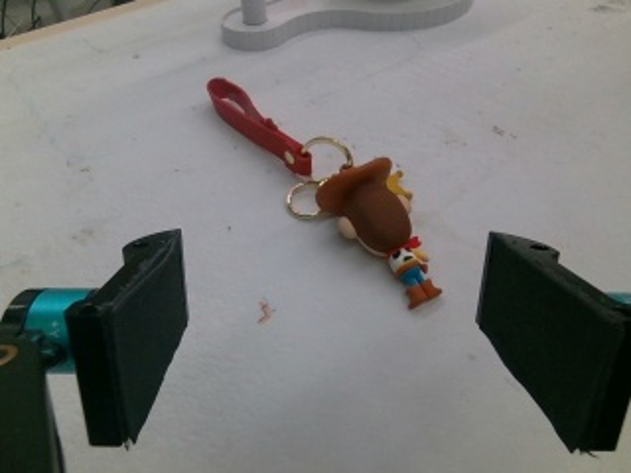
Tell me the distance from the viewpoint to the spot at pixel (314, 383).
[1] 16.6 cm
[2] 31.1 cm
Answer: [1] 16.6 cm
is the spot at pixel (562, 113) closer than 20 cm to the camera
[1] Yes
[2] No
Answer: [2] No
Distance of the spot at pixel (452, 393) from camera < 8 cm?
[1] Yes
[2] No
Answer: [2] No
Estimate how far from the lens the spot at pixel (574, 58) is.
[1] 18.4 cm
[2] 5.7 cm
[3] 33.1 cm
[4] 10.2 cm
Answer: [3] 33.1 cm
